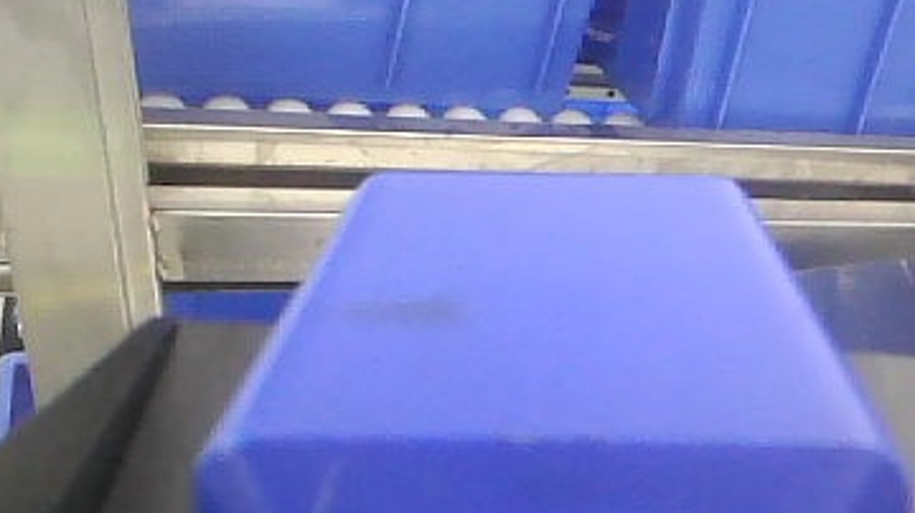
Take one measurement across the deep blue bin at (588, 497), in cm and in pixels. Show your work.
Real span ≈ 4.0 cm
Opposite edges: (199, 497), (908, 497)
Apparent span = 908 - 199 = 709 px
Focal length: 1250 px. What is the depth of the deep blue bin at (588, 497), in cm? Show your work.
Distance = focal length * real span / apparent span = 1250 * 4.0 / 709 = 7.1 cm
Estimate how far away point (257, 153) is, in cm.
65.7
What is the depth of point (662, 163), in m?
0.72
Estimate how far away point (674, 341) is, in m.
0.08
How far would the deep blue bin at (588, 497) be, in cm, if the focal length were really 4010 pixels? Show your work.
Distance = focal length * real span / apparent span = 4010 * 4.0 / 709 = 22.6 cm
